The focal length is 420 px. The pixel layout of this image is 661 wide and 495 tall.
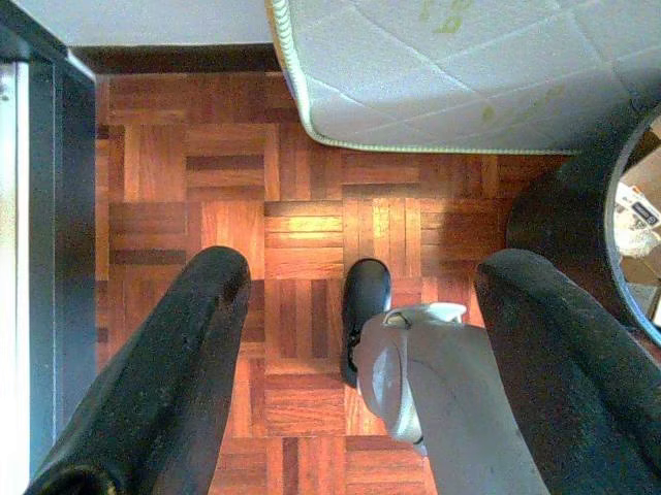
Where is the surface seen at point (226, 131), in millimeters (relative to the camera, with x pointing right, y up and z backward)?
(-162, 183, -652)

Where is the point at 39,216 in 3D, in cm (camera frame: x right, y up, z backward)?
(-38.8, 4.4, -55.7)

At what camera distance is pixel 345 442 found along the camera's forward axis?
25.58 inches

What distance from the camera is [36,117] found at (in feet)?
1.832

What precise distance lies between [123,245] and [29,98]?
0.234 metres

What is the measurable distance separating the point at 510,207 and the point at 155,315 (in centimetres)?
65.9

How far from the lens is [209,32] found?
1.819ft

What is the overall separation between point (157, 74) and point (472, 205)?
1.744 feet

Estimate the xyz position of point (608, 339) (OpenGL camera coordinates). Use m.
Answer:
(0.044, -0.015, -0.066)

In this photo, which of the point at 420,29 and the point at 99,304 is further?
the point at 99,304

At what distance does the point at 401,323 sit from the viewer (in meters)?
0.329

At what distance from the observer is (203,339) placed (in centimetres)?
6.7

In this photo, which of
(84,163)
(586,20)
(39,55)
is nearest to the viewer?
(586,20)

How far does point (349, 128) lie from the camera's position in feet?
1.759

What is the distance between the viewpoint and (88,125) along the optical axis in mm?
632

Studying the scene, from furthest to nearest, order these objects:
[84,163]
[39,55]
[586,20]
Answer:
[84,163] → [39,55] → [586,20]

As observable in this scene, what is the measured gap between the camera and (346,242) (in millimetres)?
652

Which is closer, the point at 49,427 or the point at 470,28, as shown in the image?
the point at 470,28

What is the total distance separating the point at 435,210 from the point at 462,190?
0.053 meters

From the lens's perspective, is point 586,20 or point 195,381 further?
point 586,20

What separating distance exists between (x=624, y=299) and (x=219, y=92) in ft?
1.946

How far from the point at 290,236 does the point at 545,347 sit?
1.937 ft

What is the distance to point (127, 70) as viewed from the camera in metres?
0.642
